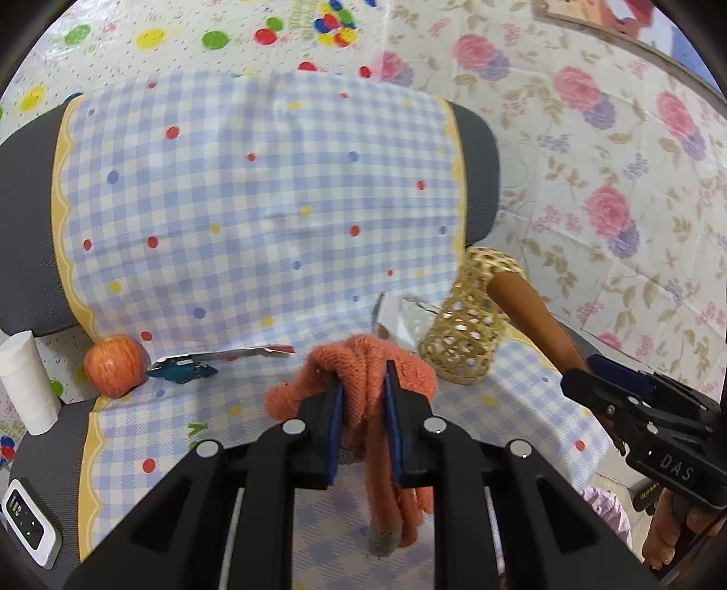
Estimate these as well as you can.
Estimate the distance between the camera and the spot at [297, 345]. In centimetres, please. Roughly is fine. -> 34 centimetres
Tell me which of the spot at [467, 421] and the spot at [487, 190] is more distant from the lens. -> the spot at [487, 190]
Which has the lower depth value, the spot at [191, 366] or the spot at [326, 153]? -> the spot at [191, 366]
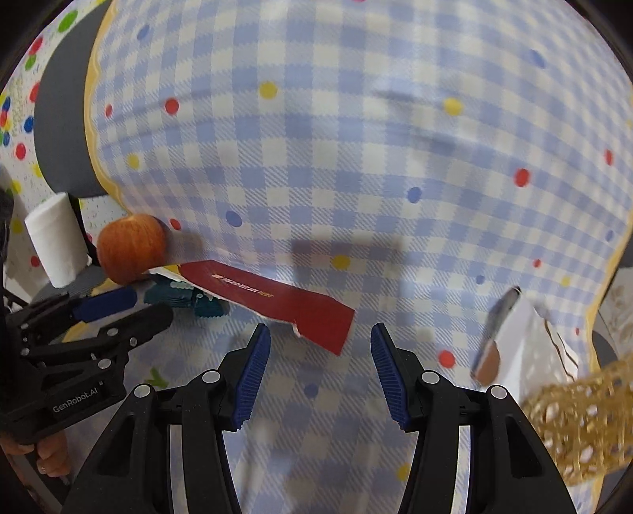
Estimate the distance between the camera and the spot at [501, 196]. In centimetres, please. Roughly is fine. -> 13 centimetres
Tell me which of the spot at [524, 273] and the spot at [459, 384] is more distant from the lens. -> the spot at [524, 273]
Which has the lower depth value, the spot at [393, 96] or the spot at [152, 347]? -> the spot at [393, 96]
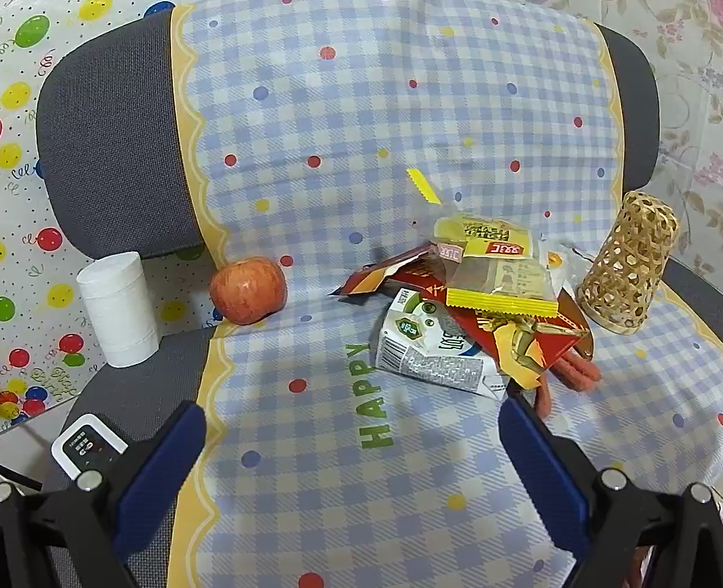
Estimate the distance between the camera and the spot at [223, 583]. In centimetres, please. Roughly is fine. -> 16 centimetres
Tell me which of the spot at [232, 125] and the spot at [141, 532] is more distant from the lens. -> the spot at [232, 125]
Which has the lower depth value, the spot at [312, 327] or the spot at [181, 298]? -> the spot at [312, 327]
